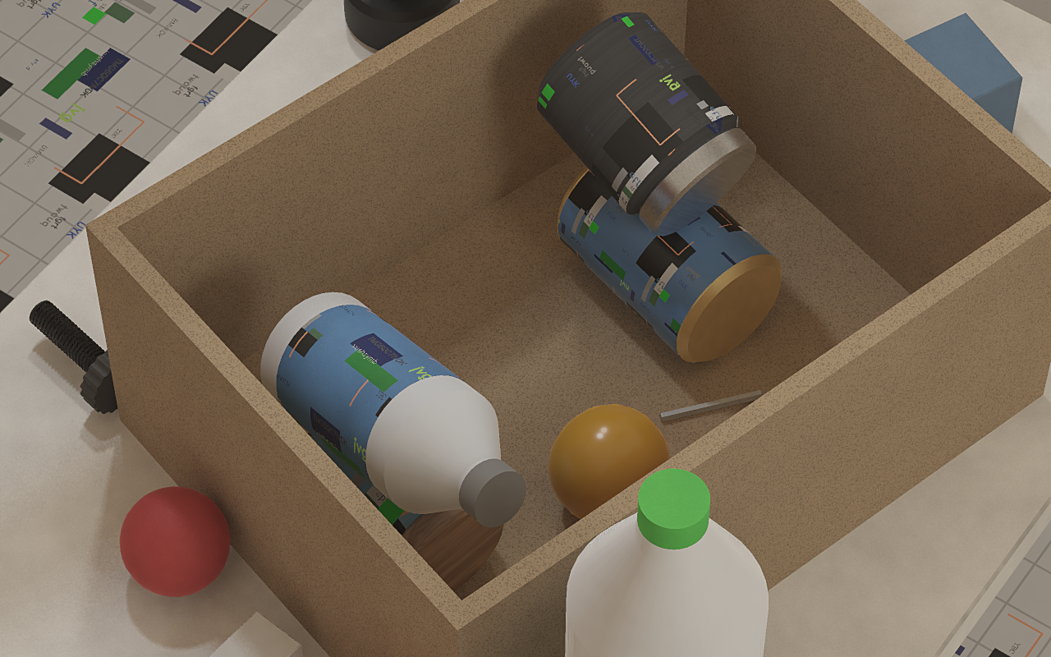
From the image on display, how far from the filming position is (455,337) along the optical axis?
176.4 cm

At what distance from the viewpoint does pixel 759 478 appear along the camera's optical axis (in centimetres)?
156.9

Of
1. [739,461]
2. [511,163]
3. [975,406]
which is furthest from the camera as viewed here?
[511,163]

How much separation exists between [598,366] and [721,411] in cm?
7.2

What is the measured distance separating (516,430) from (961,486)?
0.24 m

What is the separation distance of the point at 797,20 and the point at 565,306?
0.668ft

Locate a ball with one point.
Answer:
(175, 541)

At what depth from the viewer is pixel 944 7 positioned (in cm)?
191.1

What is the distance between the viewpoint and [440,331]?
1.77m

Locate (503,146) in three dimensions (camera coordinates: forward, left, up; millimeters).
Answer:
(1786, 12, 101)

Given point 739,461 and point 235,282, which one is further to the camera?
point 235,282

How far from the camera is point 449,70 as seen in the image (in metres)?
1.70

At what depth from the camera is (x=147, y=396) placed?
5.473 ft

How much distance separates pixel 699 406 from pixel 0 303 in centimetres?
116.0

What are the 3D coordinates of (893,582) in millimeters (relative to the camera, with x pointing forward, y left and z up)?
(1674, -192, -132)

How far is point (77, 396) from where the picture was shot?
1.74 metres

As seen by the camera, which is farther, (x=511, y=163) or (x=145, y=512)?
(x=511, y=163)

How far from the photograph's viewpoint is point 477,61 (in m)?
1.71
